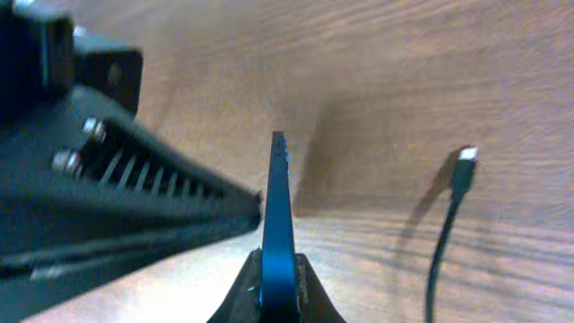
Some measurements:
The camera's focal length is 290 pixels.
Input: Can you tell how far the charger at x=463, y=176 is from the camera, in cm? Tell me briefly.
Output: Roughly 16.6 centimetres from the viewpoint.
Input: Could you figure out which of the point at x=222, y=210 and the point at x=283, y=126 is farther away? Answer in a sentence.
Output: It's the point at x=283, y=126.
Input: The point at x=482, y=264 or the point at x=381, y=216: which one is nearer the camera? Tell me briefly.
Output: Going with the point at x=482, y=264.
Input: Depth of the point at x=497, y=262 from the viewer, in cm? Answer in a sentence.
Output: The depth is 15.6 centimetres.
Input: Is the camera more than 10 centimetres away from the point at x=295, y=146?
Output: yes
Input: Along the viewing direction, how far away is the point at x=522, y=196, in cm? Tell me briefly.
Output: About 15.2 centimetres.
